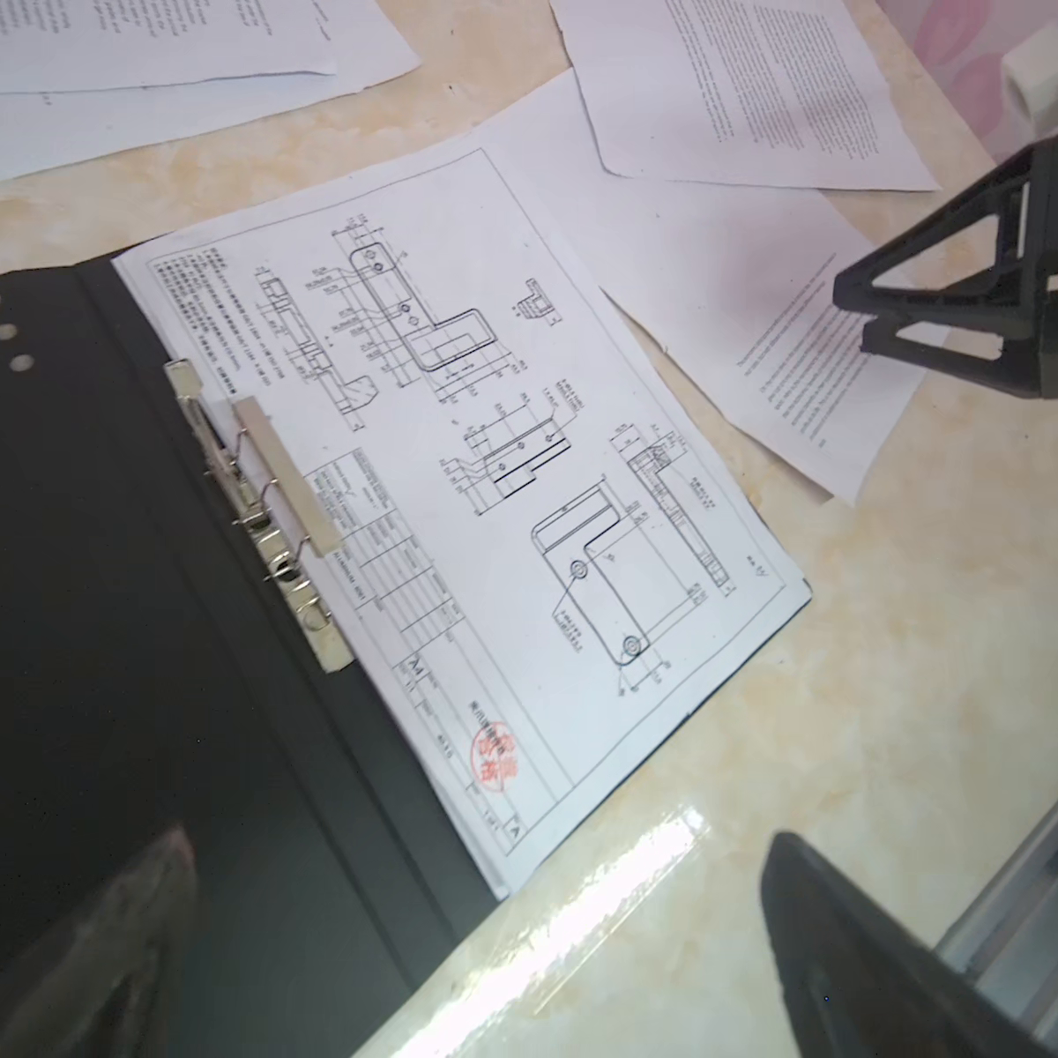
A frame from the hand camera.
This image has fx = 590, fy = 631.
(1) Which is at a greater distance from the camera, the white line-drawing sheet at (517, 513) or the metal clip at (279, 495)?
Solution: The white line-drawing sheet.
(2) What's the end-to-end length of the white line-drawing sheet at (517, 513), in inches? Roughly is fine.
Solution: Approx. 12in.
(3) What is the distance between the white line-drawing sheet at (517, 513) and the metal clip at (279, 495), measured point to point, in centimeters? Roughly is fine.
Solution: Approx. 11cm.
